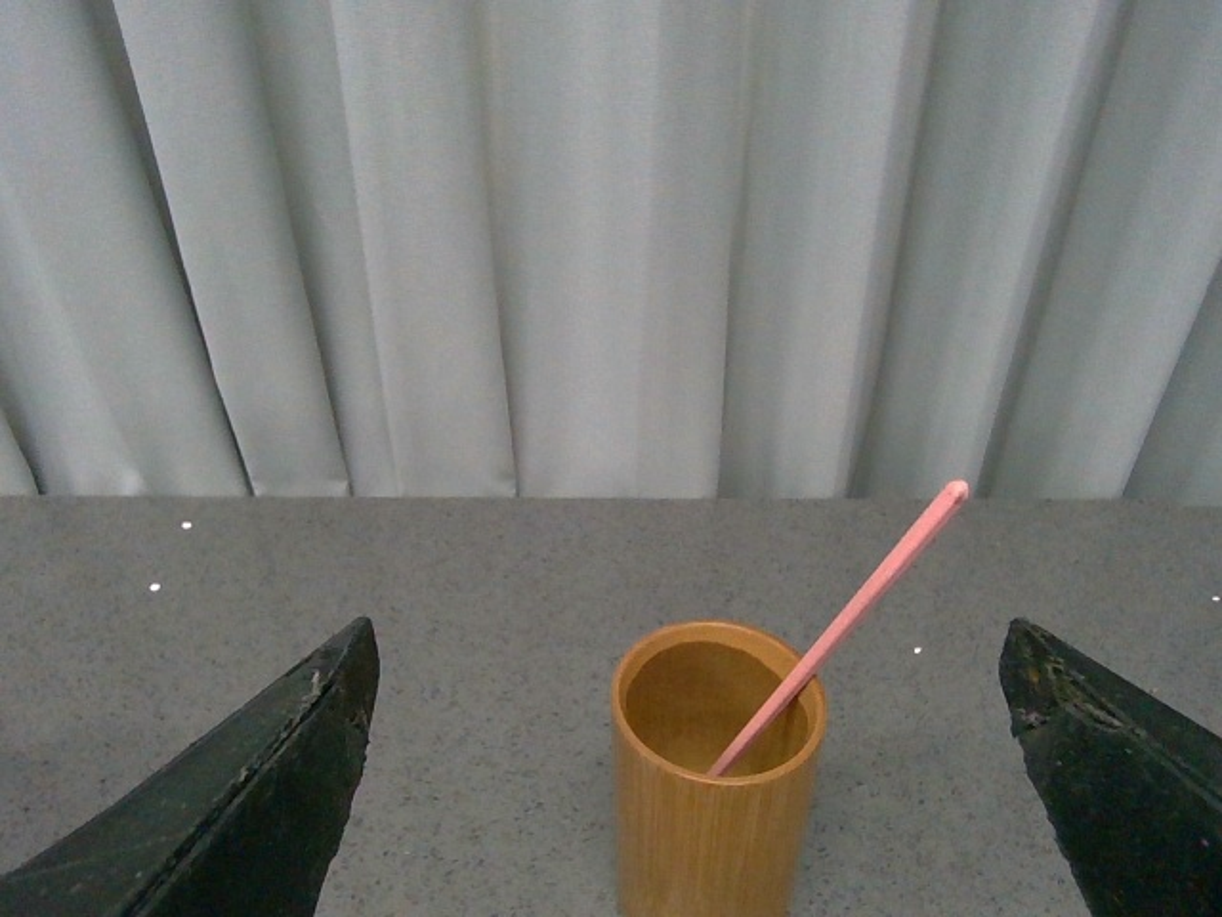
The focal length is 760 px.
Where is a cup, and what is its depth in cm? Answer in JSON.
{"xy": [711, 845], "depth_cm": 26.9}
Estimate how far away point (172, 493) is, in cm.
63.8
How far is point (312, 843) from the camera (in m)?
0.082
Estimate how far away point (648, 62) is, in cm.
47.5
